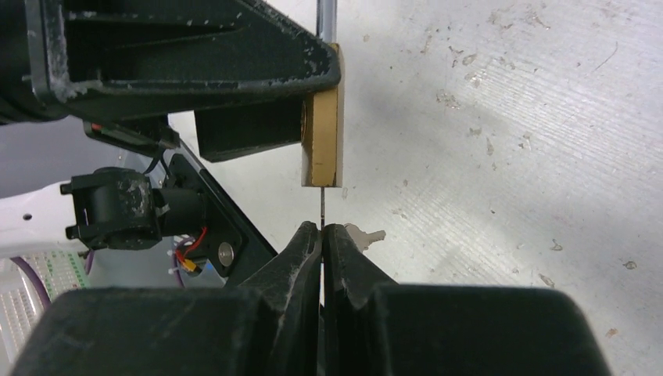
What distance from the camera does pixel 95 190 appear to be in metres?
0.350

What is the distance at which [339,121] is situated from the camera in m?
0.123

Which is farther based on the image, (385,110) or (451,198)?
(385,110)

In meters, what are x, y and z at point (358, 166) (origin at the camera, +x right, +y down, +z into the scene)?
(0.027, -0.020, 0.317)

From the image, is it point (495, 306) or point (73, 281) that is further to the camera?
point (73, 281)

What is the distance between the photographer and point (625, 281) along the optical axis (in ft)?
0.657

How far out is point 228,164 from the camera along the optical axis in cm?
44.0

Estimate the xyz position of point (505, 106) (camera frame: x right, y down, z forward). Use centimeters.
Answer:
(12.6, -5.8, 24.1)

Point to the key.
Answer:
[320,212]

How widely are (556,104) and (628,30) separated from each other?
0.173ft

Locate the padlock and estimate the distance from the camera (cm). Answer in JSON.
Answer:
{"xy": [322, 117], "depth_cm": 11.8}

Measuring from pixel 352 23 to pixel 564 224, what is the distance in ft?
0.807

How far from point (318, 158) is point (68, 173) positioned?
685 mm

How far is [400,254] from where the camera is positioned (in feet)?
0.952

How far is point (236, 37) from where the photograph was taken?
11.1 cm

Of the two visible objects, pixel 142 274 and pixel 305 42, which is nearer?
pixel 305 42

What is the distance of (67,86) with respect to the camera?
0.305ft

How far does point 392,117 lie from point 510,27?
0.107 meters

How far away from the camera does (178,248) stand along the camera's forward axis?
0.477 metres
